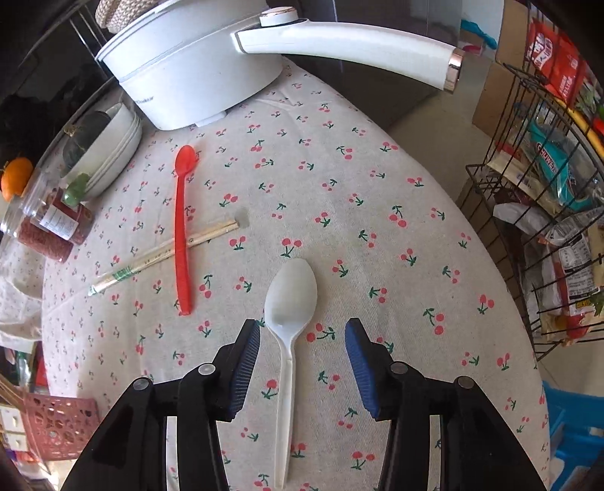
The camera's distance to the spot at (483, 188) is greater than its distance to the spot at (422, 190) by 9.4 cm.
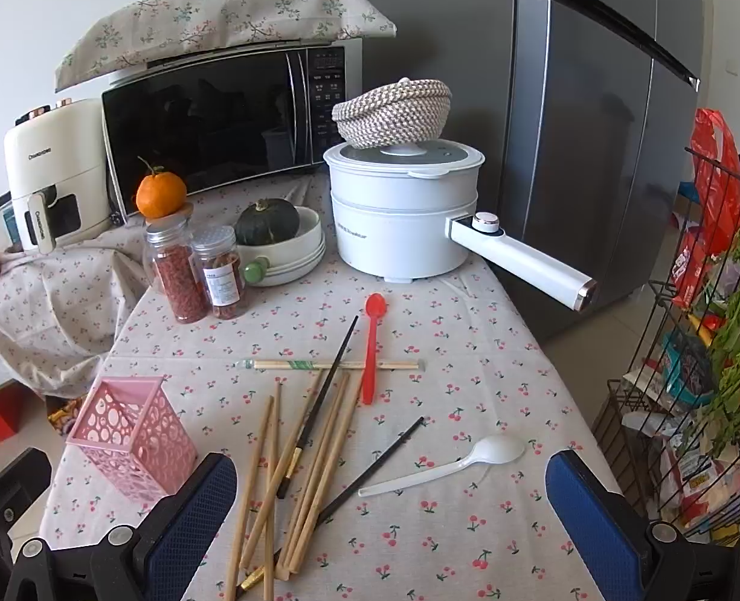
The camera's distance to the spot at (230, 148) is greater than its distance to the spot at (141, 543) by 54.4 cm.
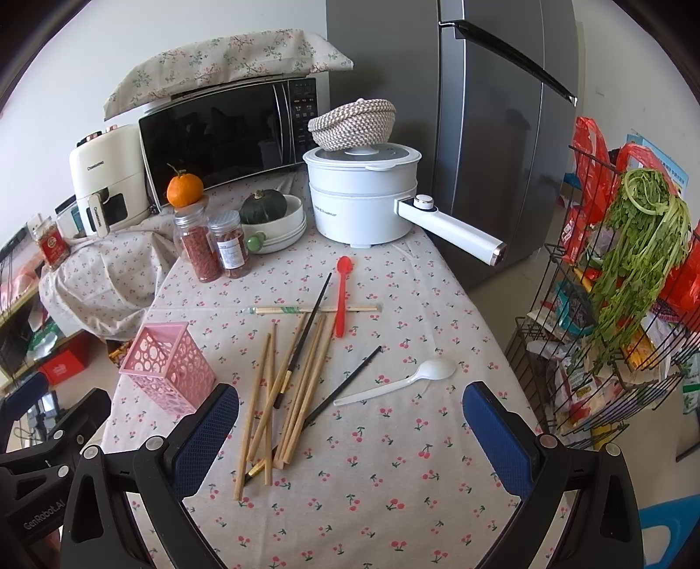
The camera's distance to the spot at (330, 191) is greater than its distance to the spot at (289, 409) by 16.7 cm.
